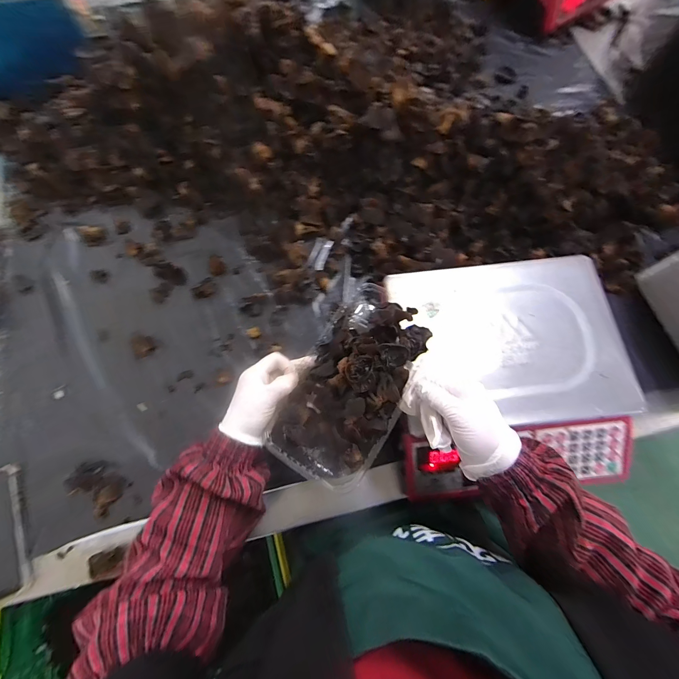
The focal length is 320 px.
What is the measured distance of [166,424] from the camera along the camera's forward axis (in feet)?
1.589

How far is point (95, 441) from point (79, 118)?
57.8 cm

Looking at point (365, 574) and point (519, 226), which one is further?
point (519, 226)

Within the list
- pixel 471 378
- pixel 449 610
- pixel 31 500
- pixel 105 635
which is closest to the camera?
pixel 449 610

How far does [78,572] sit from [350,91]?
81.2 cm

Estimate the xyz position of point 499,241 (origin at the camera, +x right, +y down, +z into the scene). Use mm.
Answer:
(286, -174, 572)

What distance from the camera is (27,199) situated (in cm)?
61.1

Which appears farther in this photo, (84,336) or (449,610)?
(84,336)

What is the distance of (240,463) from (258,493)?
0.126 feet

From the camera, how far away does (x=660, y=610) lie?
0.865 feet

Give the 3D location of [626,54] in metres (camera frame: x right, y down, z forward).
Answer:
(0.654, -0.648, 0.728)

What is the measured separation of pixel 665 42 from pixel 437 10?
483 millimetres

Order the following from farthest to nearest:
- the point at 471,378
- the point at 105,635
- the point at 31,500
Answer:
1. the point at 31,500
2. the point at 471,378
3. the point at 105,635

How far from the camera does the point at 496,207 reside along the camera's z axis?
561 mm

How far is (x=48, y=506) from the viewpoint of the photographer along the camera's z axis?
452 millimetres

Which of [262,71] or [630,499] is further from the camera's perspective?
[630,499]

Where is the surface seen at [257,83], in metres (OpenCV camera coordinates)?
(-0.136, -0.422, 0.528)

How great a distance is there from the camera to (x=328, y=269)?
0.565 meters

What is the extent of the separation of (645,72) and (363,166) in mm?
703

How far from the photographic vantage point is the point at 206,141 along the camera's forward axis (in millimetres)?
554

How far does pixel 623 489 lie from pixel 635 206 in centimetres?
135.8

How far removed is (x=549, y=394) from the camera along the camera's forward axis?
392 millimetres

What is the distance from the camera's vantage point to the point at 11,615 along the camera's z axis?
2.282 feet
